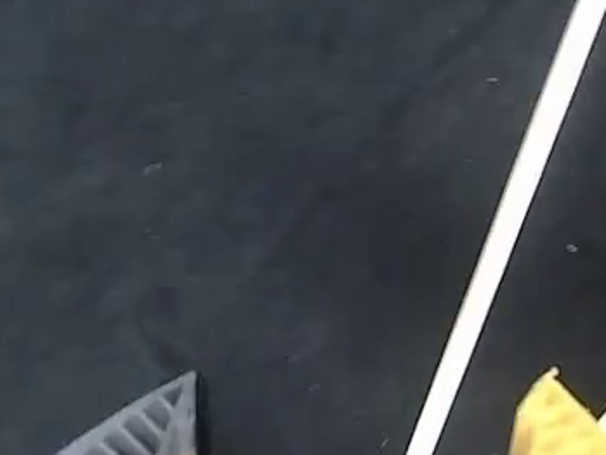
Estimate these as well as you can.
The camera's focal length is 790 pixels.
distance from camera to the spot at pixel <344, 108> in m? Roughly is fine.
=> 0.18m
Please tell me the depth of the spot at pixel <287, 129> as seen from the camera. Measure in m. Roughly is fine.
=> 0.18m
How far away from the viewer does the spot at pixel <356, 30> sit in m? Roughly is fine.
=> 0.18m
